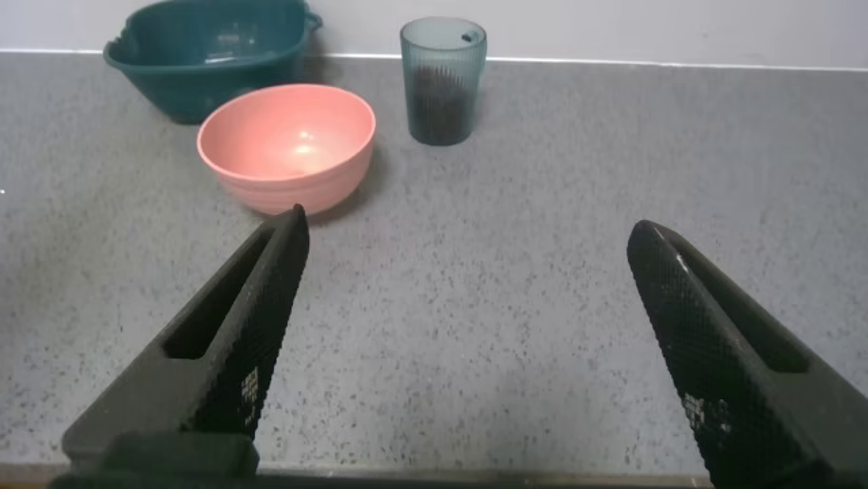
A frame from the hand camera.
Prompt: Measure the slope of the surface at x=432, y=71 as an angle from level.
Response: 89°

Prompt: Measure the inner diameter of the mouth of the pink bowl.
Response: 0.137m

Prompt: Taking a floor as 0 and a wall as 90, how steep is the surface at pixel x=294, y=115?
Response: 74°

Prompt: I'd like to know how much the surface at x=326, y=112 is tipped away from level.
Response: 72°

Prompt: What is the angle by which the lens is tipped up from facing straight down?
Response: 44°

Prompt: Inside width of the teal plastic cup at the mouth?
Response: 0.078m

